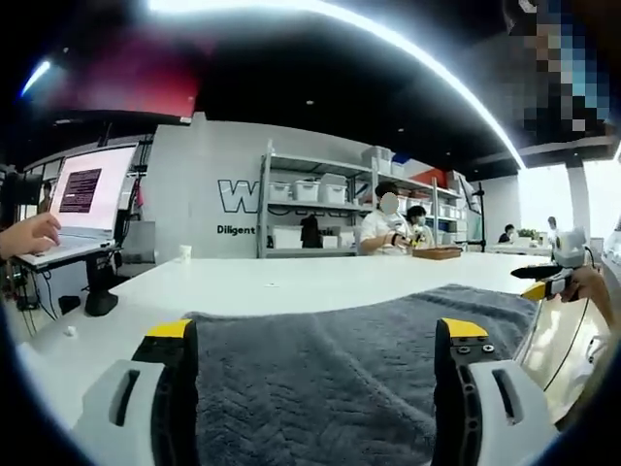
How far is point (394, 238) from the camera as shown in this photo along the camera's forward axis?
1.491 m

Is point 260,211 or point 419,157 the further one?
point 419,157

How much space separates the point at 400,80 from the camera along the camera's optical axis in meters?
1.974

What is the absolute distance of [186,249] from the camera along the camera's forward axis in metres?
0.847

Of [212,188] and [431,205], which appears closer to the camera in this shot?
[212,188]

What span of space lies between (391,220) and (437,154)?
3.461m

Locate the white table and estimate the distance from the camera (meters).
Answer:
(280, 281), 0.663 meters

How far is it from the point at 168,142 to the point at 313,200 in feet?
7.224

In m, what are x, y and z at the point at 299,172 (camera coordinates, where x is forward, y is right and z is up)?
(3.060, -0.228, 0.908)

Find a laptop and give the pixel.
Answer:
(81, 199)

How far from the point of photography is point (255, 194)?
2.864 meters

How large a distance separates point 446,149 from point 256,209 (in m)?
4.097

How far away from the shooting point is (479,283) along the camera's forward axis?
518 mm

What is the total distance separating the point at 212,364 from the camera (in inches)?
7.28

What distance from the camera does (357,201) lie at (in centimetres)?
309.2

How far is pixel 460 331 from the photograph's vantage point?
77 mm

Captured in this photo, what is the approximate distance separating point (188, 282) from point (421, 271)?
0.902 m

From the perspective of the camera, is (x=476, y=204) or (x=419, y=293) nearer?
(x=419, y=293)

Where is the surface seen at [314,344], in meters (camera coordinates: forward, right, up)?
(0.261, 0.001, -0.158)
